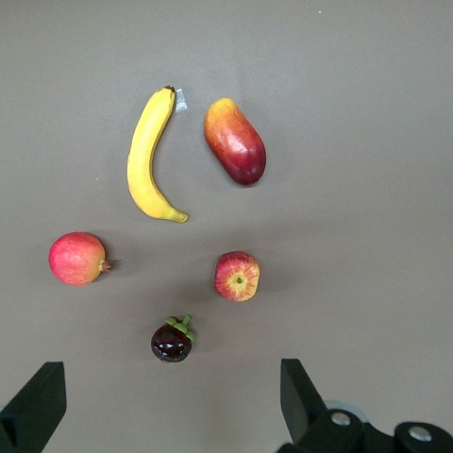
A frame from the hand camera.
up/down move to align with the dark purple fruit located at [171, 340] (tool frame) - down by 0.132 meters
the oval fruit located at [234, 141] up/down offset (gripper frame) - up by 0.150 meters
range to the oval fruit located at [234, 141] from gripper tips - 0.363 meters
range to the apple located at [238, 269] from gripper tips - 0.345 meters
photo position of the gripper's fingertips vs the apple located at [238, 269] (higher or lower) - lower
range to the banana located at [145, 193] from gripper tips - 0.370 meters
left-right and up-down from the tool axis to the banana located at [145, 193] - left by 0.063 meters and up by 0.083 meters
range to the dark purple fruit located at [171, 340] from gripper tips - 0.390 meters
